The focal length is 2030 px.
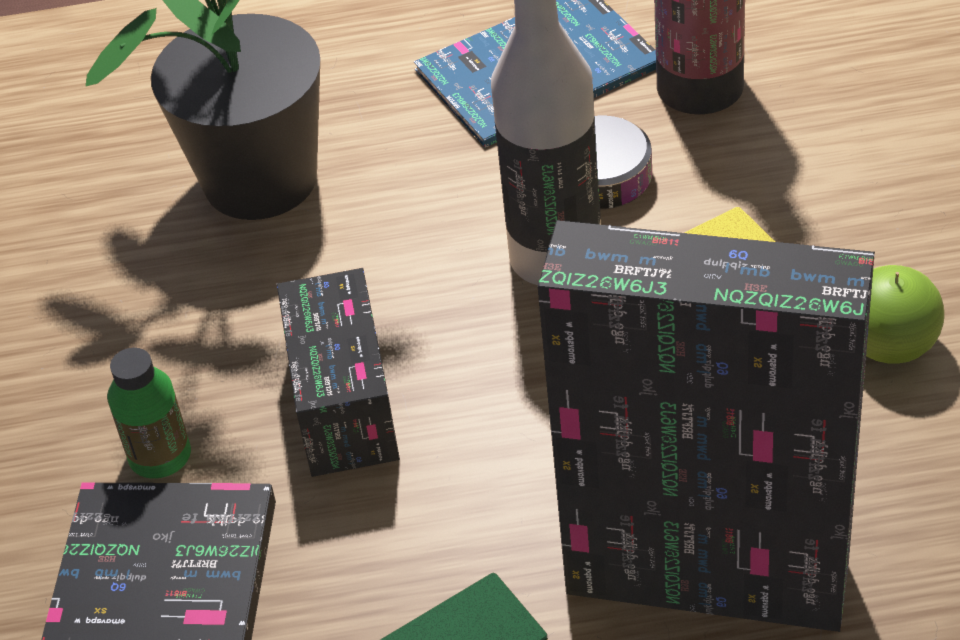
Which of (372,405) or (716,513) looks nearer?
(716,513)

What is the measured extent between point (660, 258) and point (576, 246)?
0.05 meters

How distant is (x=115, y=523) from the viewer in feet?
4.83

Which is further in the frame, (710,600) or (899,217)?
(899,217)

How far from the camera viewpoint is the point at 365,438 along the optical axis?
1.49 meters

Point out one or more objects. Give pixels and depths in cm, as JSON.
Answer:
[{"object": "bottle", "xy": [147, 415], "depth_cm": 147.4}]

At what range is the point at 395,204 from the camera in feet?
5.59

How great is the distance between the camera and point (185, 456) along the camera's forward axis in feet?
5.02

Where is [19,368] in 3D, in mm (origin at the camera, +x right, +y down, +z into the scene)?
(-366, 39, 1615)

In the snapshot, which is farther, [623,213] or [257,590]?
[623,213]

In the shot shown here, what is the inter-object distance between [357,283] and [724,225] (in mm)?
299

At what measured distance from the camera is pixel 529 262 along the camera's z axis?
5.291ft

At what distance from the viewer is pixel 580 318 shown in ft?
3.95

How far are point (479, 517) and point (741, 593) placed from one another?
208 millimetres

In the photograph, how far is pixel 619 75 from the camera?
1.78 metres

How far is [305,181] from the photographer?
1.70 meters

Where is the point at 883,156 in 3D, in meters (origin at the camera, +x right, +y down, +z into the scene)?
(0.337, -0.136, 1.695)

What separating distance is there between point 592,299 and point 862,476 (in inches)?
14.72
